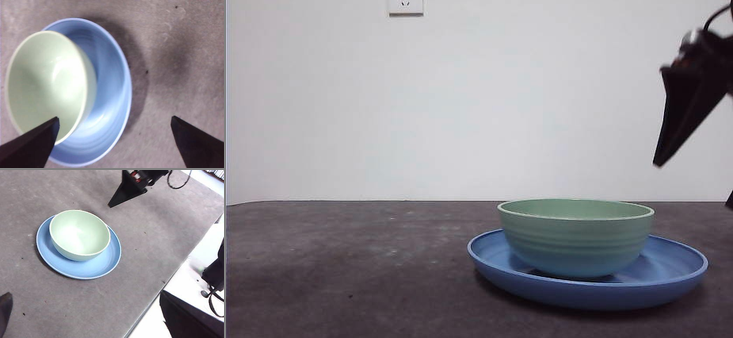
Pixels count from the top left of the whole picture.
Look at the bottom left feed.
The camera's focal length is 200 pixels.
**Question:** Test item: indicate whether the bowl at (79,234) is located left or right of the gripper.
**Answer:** left

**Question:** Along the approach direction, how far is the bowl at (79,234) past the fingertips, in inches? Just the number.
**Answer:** 14.8

